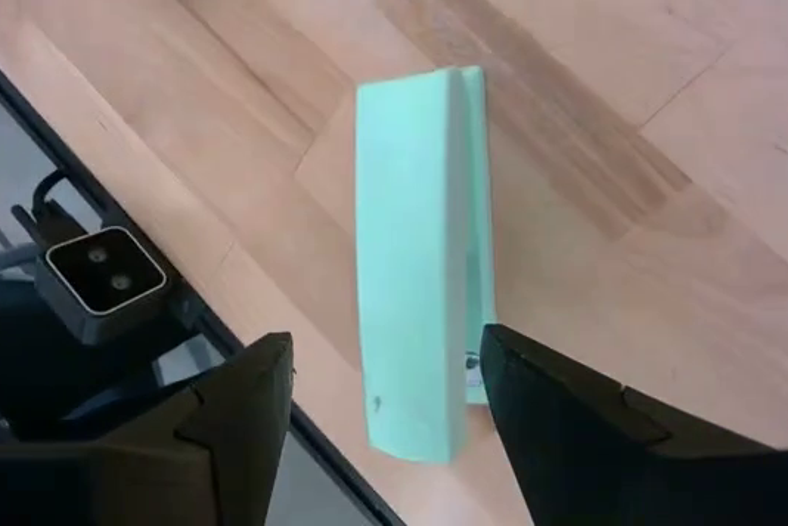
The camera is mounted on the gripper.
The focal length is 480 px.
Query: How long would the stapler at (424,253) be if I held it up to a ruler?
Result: Approximately 10.9 cm
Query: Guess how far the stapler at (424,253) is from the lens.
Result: Approximately 13.1 cm
